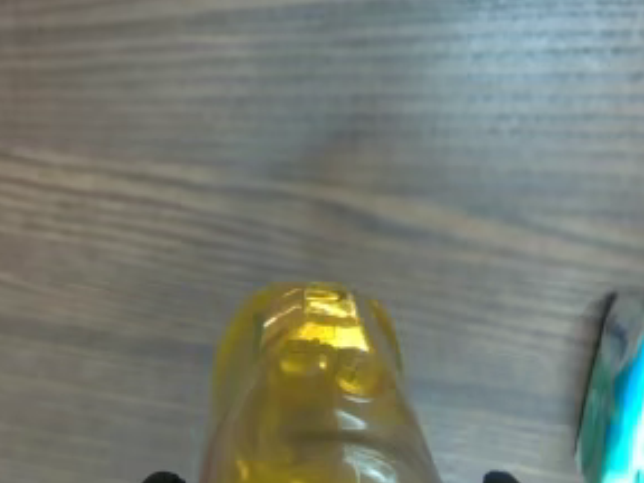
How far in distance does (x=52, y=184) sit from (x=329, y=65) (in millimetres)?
123

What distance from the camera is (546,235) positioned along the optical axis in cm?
28.2

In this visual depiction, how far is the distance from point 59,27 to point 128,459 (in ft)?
0.601

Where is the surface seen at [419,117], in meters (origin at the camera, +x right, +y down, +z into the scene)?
(0.037, -0.047, 0.280)

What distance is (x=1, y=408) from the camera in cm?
31.9

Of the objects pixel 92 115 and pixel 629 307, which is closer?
pixel 629 307

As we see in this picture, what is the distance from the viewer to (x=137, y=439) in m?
0.315

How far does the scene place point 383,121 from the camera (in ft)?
0.924

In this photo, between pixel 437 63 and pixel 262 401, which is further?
pixel 437 63

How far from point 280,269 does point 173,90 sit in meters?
0.083

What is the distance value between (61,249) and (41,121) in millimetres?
53

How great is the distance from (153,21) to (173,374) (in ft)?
0.473

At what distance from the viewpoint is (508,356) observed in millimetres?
292

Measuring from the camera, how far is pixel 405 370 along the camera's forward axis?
0.972 feet

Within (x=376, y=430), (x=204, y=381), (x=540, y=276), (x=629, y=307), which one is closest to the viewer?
(x=376, y=430)

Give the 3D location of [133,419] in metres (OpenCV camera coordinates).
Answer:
(-0.082, 0.077, 0.313)

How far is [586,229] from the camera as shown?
0.280 meters

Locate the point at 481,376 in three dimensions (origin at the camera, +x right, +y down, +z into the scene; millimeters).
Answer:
(65, 55, 294)

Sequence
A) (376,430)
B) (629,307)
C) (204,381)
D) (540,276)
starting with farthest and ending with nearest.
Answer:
(204,381) > (540,276) > (629,307) > (376,430)

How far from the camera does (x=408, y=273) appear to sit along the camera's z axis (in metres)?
0.290

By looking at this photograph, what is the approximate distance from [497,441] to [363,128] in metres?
0.139

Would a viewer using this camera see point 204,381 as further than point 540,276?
Yes

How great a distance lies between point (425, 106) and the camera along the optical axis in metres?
0.279
